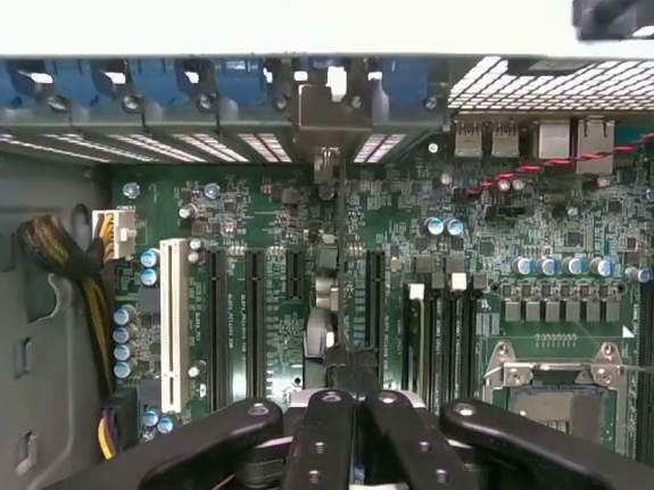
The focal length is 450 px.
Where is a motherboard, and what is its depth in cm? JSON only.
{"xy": [498, 293], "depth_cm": 23.2}
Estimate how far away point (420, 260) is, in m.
0.229
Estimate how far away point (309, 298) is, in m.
0.232
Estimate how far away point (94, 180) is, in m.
0.225
